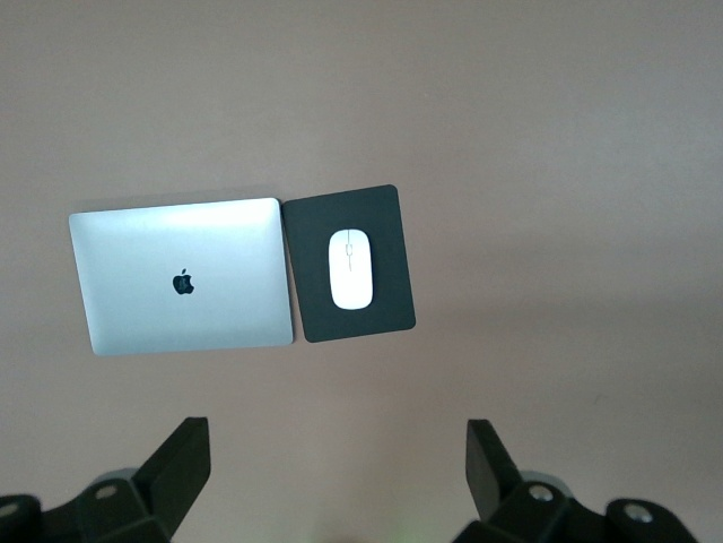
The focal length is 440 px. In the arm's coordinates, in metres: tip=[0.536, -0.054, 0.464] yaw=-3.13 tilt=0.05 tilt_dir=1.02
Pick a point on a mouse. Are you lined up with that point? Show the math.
Mouse: pixel (351, 269)
Going straight down, the gripper lands at: (366, 279)
Offset right in the image: about -0.020 m
Offset up in the image: about 0.014 m
Image right, in the arm's axes = (cos(yaw), sin(yaw)) = (cos(-3.13), sin(-3.13)) = (-1.000, -0.012)
Image up, in the arm's axes = (-sin(yaw), cos(yaw)) = (0.012, -1.000)
Move = offset right * image right + offset up * image up = -0.020 * (-1.000, -0.012) + 0.014 * (0.012, -1.000) = (0.020, -0.014) m
Target = tip + move = (0.536, -0.054) + (0.020, -0.014) = (0.556, -0.068) m
Length of the move = sqrt(0.020^2 + (-0.014)^2) = 0.024 m
Lined up (within 0.02 m)? 0.024 >= 0.02, so no
